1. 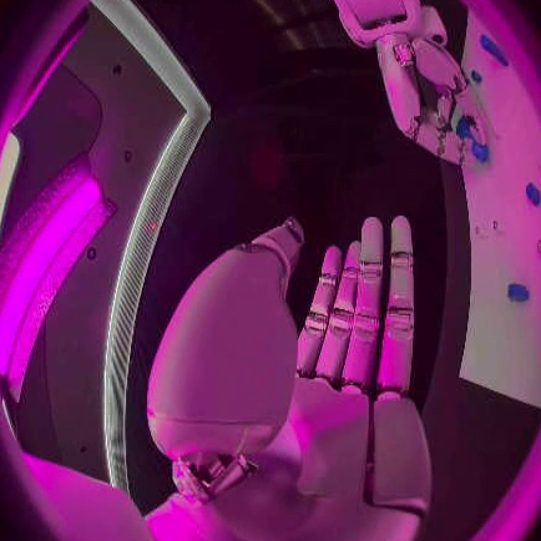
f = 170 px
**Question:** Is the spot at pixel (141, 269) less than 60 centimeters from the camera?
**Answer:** no

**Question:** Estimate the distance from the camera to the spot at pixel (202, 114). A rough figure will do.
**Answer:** 115 centimeters

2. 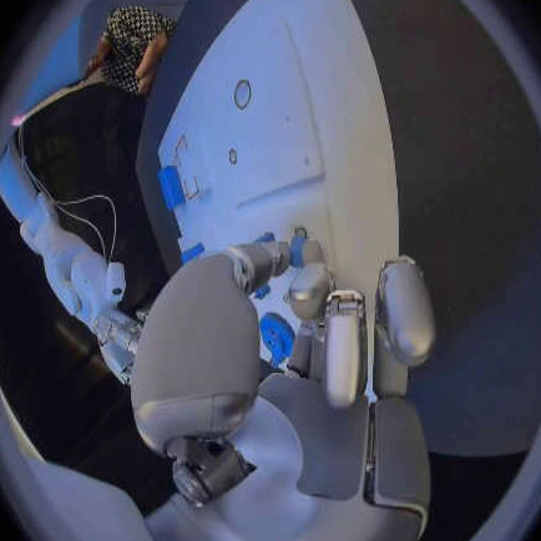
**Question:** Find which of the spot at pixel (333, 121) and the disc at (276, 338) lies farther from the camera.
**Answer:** the disc at (276, 338)

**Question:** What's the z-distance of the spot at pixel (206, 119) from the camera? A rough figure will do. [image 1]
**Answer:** 117 centimeters

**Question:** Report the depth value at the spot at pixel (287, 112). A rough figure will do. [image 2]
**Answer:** 11 centimeters

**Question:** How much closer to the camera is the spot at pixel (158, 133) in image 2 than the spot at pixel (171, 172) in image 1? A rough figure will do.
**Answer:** 75 centimeters

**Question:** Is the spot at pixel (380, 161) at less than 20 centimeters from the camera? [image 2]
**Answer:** yes

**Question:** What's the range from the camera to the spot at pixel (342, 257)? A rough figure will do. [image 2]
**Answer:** 14 centimeters

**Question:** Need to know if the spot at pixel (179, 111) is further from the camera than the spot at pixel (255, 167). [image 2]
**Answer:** yes

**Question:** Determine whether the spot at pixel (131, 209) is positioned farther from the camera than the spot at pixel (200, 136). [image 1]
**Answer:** no

